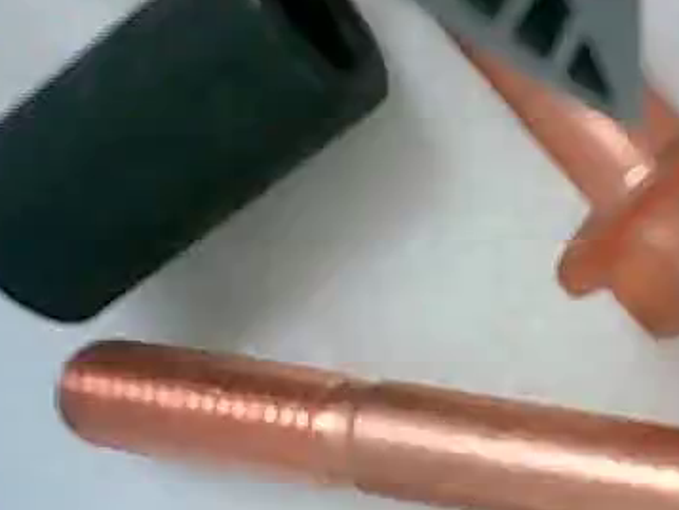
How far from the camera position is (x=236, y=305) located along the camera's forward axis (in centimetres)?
14.8

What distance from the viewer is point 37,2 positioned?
143 millimetres

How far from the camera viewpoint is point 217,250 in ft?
0.485

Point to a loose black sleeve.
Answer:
(164,120)

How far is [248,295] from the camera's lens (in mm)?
149

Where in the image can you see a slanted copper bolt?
[668,223]
